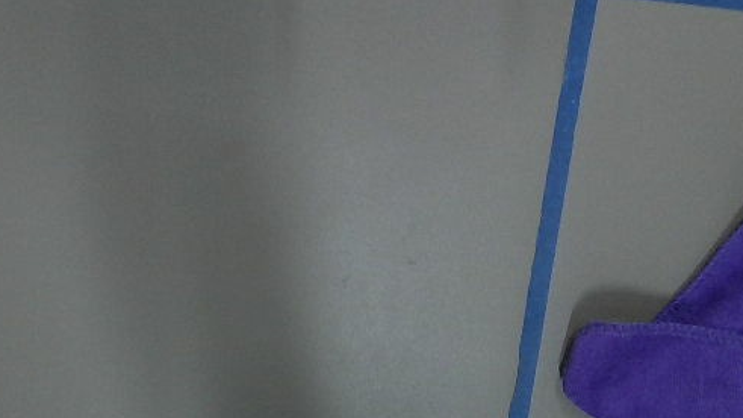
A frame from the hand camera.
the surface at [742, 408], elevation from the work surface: 2 cm
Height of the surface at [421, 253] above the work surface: 0 cm
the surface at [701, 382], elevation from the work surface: 2 cm
